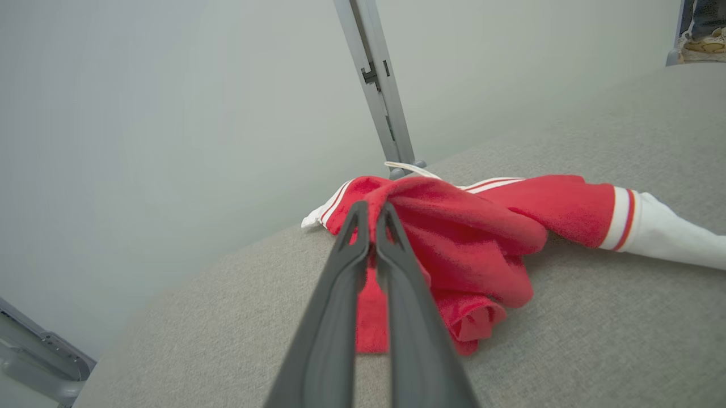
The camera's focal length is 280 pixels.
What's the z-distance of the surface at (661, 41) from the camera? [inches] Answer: 30.6 inches or so.
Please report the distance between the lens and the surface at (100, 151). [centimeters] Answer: Somewhere near 53.6 centimeters.
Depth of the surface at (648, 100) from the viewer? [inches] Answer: Maybe 14.7 inches.
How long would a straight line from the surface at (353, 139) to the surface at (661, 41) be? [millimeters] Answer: It comes to 988 millimeters.
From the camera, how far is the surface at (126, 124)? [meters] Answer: Depth: 0.530 meters.
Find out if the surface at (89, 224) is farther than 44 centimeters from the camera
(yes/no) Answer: Yes.
